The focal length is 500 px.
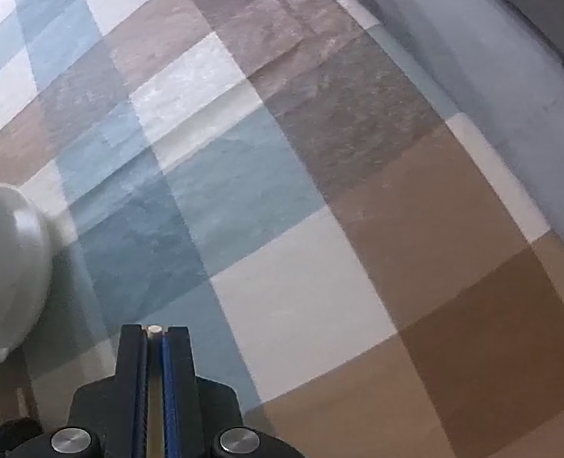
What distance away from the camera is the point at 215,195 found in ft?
0.789

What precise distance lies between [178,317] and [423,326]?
0.113 metres

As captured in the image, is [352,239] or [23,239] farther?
[23,239]

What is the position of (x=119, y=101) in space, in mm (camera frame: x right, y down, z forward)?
(-96, -78, 282)

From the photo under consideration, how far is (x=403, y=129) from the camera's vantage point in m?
0.215

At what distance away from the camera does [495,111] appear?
539 mm

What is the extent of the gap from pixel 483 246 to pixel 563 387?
0.066 m

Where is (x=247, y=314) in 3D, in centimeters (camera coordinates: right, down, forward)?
(-1.5, 3.8, 21.9)

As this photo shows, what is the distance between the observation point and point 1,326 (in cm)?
23.2

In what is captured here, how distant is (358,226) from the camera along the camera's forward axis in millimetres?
212

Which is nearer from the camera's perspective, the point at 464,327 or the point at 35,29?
the point at 464,327

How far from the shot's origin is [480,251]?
0.626ft

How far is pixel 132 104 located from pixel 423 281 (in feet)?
0.623

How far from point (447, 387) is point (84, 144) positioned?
0.241m

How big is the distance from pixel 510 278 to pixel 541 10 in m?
0.419

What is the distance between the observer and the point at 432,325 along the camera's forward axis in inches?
7.51

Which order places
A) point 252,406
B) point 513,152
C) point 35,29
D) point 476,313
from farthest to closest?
point 513,152
point 35,29
point 252,406
point 476,313

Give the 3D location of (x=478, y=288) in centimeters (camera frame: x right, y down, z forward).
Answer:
(8.0, 2.3, 18.8)

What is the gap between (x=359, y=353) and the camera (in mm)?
198

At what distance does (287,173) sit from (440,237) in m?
0.077

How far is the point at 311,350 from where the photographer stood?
0.674 ft

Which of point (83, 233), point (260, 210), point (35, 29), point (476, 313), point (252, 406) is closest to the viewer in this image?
point (476, 313)

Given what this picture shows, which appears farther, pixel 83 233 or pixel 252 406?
pixel 83 233
